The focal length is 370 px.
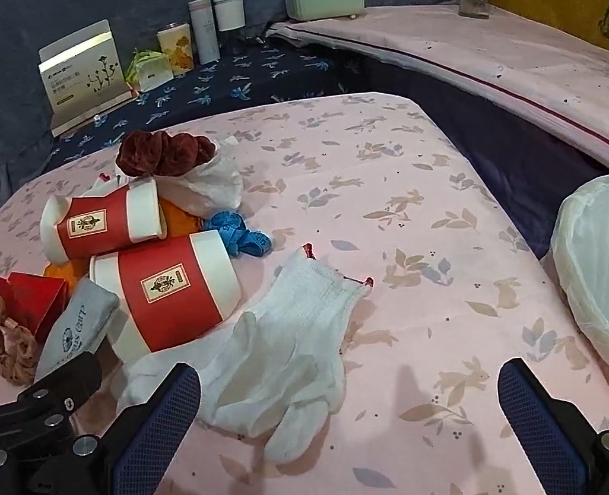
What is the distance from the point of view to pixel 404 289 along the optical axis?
0.219 m

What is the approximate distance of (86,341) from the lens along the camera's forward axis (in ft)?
0.532

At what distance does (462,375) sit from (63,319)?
0.228 metres

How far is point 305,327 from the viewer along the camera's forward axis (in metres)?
0.189

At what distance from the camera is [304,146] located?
0.374 meters

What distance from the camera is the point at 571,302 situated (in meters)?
0.175

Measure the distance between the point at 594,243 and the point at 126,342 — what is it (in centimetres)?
39.1

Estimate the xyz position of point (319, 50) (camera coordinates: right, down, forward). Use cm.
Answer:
(2.3, -47.7, 80.3)

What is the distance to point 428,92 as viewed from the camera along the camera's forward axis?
674 millimetres

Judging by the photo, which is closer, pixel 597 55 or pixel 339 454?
pixel 339 454

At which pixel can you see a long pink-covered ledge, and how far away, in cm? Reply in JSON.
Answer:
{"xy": [527, 56], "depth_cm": 50.4}

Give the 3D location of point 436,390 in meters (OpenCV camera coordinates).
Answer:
(0.066, 0.073, 0.168)

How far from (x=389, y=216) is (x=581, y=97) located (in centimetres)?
31.9

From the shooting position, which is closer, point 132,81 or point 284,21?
point 132,81

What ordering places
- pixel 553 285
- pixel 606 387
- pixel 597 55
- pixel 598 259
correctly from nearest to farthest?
1. pixel 606 387
2. pixel 553 285
3. pixel 598 259
4. pixel 597 55

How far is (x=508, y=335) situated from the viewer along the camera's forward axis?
0.181 meters

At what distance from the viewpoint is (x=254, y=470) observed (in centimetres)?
15.3

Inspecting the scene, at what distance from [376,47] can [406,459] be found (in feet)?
2.095
